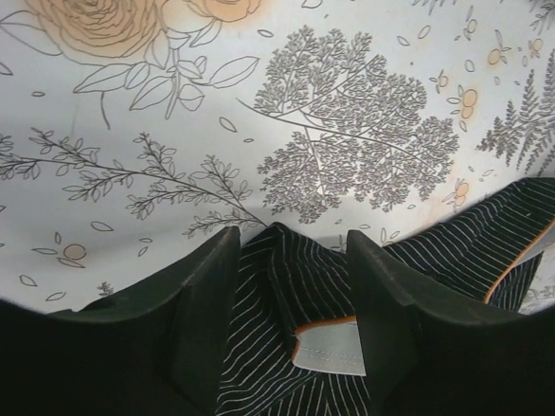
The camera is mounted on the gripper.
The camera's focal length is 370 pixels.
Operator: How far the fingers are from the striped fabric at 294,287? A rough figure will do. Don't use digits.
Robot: two centimetres
